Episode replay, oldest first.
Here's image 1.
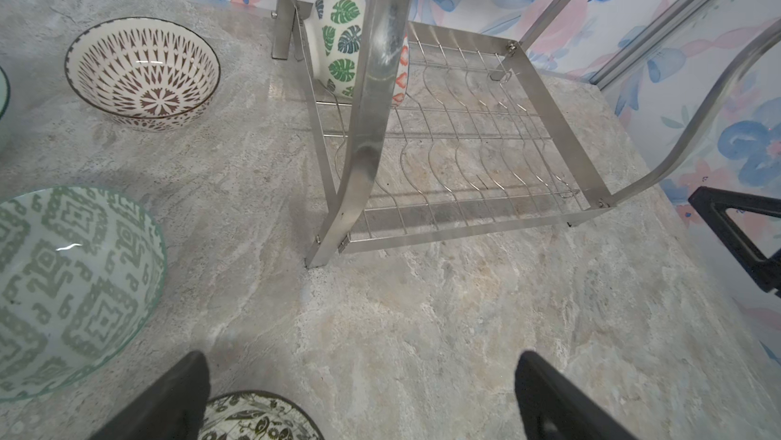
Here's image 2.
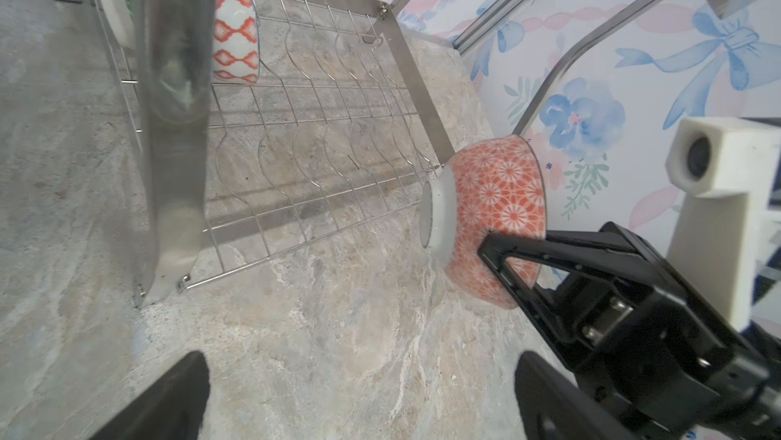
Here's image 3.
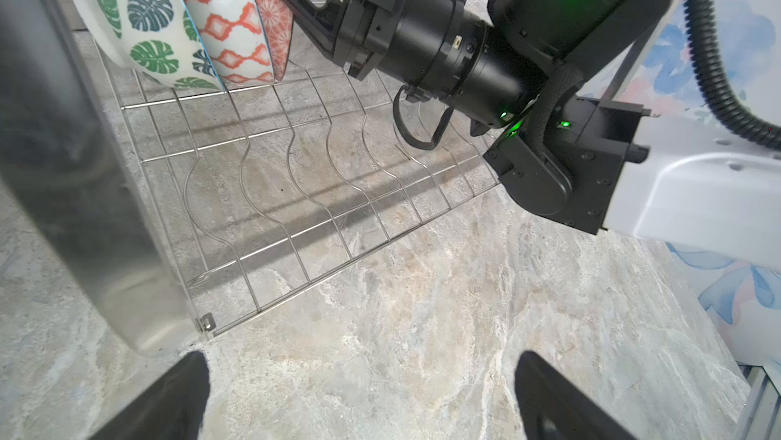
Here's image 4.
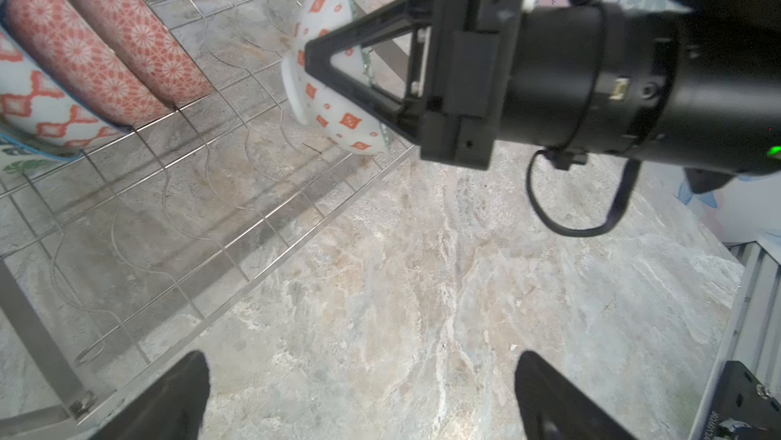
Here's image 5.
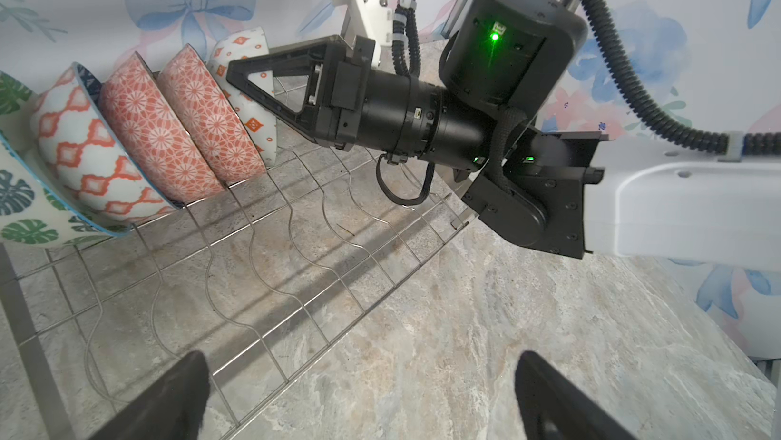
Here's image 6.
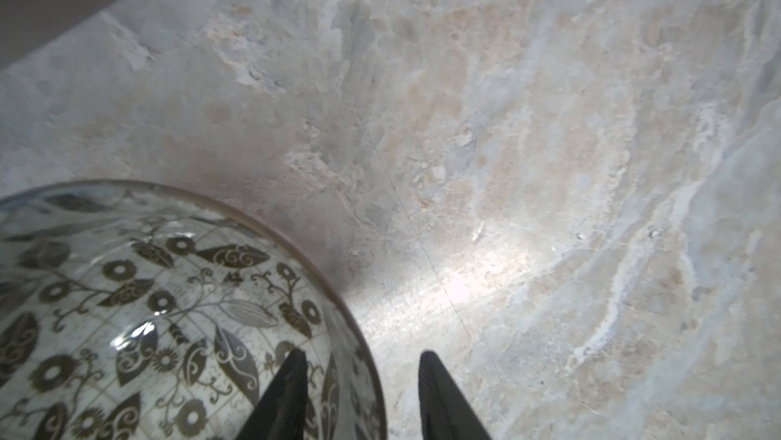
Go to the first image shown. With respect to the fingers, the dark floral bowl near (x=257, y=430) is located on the left.
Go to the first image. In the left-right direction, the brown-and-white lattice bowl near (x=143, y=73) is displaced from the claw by 0.217 metres to the left.
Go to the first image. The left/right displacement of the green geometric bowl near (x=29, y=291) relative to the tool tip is 0.227 metres to the left.
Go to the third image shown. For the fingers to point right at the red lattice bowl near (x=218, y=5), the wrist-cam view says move up.
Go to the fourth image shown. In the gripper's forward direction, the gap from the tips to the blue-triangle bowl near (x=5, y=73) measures 0.130 metres.
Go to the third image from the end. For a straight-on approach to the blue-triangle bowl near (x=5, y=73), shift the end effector 0.203 metres to the left and 0.059 metres up.
